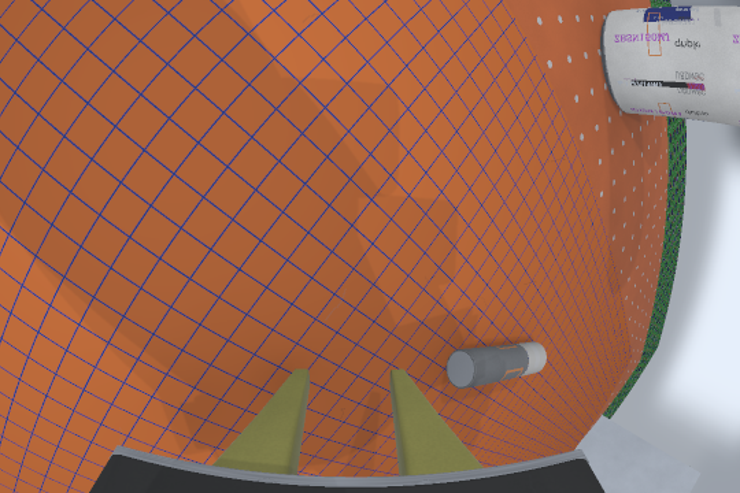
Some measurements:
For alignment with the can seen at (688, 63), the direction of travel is right.
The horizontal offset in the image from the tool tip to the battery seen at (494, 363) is 6.5cm right.
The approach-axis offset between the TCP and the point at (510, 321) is 5.4cm.
